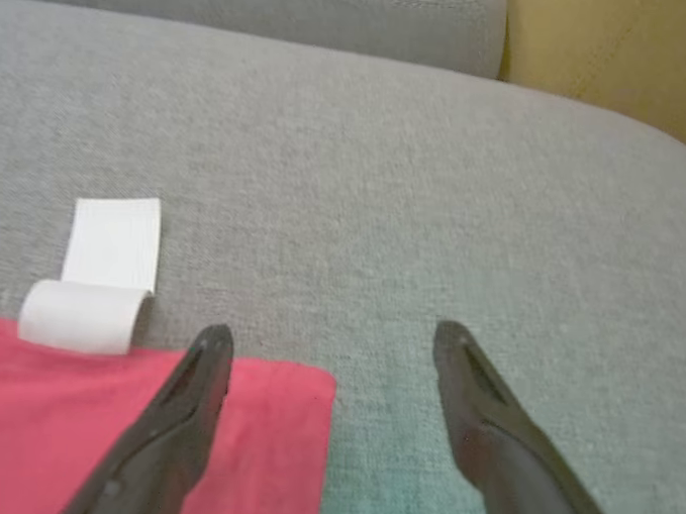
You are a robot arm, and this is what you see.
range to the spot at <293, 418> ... 127 mm
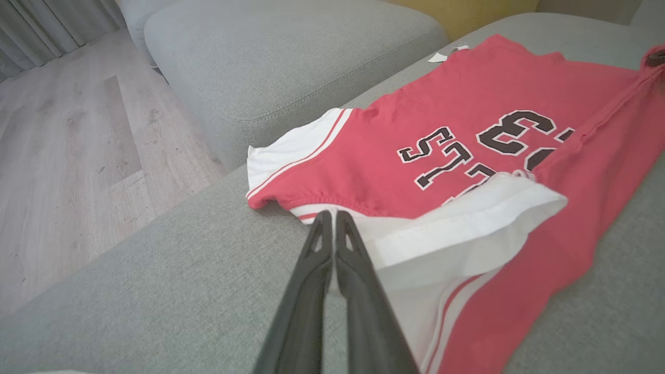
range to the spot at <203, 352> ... 168 mm
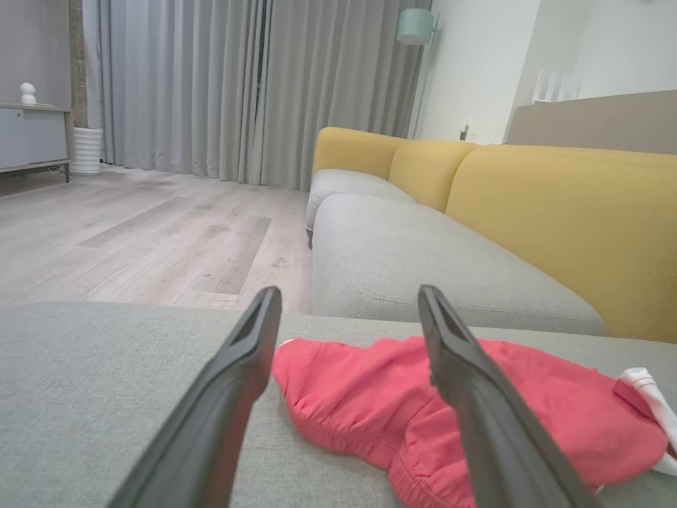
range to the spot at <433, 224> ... 1144 mm
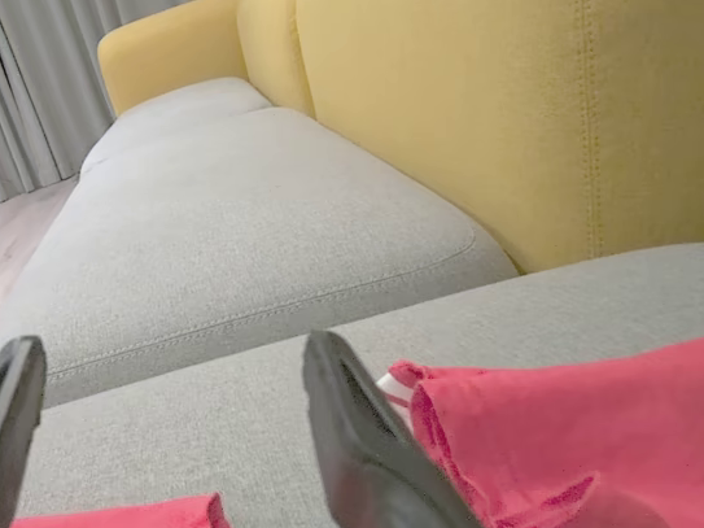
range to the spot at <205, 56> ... 2624 mm
